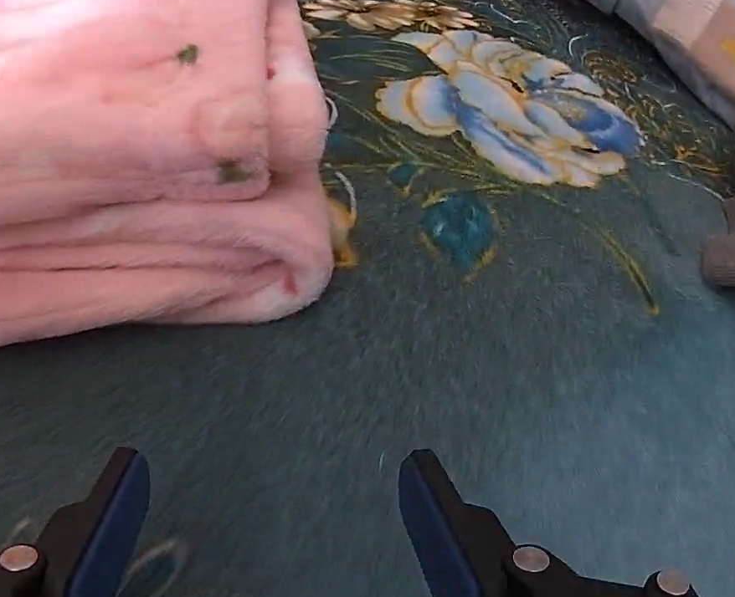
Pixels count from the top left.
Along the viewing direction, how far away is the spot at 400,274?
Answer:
198 millimetres
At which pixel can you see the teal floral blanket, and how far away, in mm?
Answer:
427,335, 179 millimetres
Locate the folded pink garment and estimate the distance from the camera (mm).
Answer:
42,168, 125 millimetres
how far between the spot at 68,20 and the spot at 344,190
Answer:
158 millimetres
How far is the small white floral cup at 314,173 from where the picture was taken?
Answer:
I don't see any small white floral cup in this image.
